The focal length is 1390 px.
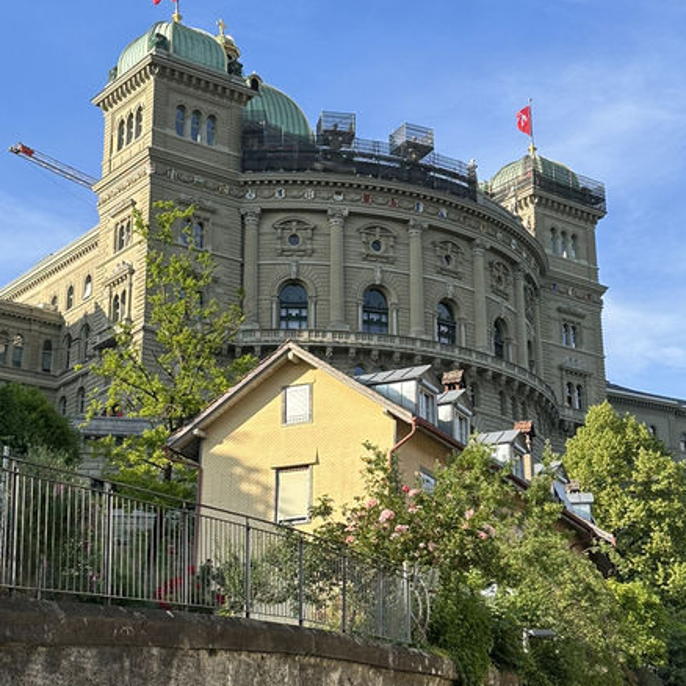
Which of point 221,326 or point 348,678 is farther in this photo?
point 221,326

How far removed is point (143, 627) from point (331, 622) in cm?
456

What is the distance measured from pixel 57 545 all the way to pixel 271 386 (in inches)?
707

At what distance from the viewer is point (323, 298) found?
79195mm

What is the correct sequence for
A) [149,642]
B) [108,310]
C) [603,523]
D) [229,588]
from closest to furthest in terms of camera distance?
[149,642] → [229,588] → [603,523] → [108,310]

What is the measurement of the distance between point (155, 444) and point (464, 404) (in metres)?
7.70

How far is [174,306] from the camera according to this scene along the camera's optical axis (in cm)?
3758

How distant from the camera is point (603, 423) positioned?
52089mm

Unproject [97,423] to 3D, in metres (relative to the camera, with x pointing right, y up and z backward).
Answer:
(-11.48, -3.77, -65.69)

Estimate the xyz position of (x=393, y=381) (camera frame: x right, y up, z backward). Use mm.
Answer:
(1173, -882, -31918)

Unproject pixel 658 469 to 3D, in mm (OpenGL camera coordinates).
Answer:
(11247, -4498, -49170)

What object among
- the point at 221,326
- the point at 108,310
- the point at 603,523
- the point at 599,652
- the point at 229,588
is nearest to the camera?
the point at 229,588

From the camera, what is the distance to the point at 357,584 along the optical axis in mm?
16834

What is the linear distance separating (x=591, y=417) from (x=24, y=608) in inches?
1729

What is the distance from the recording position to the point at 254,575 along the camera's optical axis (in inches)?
602

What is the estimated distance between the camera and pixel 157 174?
255 ft

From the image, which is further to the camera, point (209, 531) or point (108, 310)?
point (108, 310)

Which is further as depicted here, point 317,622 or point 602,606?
point 602,606

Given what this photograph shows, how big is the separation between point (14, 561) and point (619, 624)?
18424mm

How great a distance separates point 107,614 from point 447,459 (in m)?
18.9

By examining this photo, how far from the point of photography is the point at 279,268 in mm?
79239

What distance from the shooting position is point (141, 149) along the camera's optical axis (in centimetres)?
7864

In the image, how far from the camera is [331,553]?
1672 centimetres
